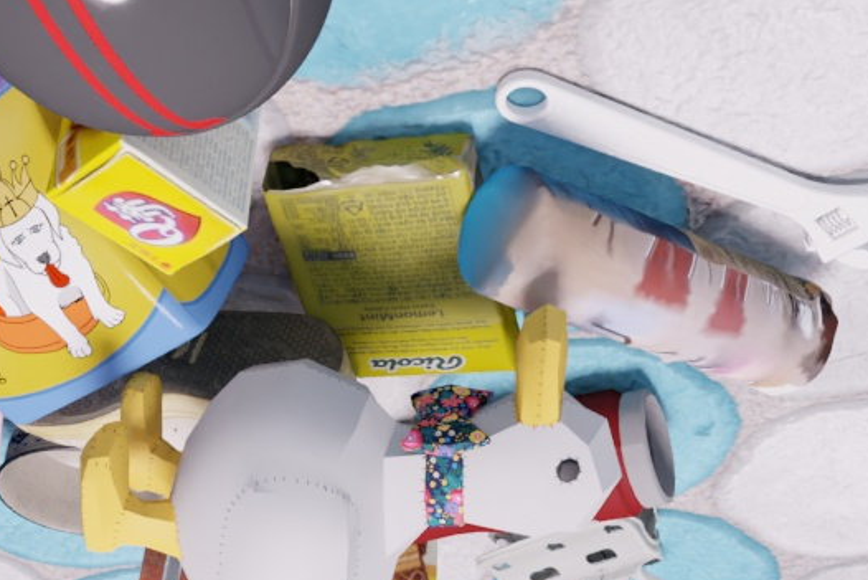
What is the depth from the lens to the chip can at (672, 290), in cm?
83.9
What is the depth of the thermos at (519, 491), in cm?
100.6
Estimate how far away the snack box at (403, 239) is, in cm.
87.9
